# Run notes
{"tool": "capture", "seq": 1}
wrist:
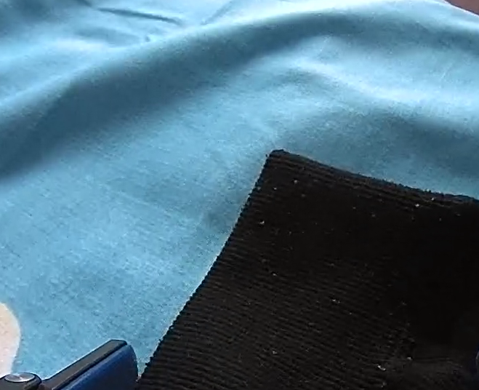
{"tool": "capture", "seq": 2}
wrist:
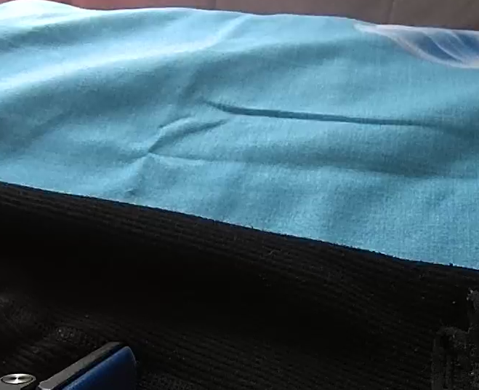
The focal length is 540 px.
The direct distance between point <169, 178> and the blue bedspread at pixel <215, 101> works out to 5.4 cm.
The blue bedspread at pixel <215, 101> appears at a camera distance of 26.3 cm.
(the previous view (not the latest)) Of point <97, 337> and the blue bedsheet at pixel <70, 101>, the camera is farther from the blue bedsheet at pixel <70, 101>.
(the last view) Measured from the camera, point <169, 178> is 23.0 cm away.
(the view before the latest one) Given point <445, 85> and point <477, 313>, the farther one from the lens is point <445, 85>.
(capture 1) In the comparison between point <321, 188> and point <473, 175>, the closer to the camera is point <321, 188>.
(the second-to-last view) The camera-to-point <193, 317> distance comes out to 14.9 cm.
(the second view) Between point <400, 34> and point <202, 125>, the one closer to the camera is point <202, 125>.
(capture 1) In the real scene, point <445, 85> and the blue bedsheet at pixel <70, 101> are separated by 17.2 cm, point to point.
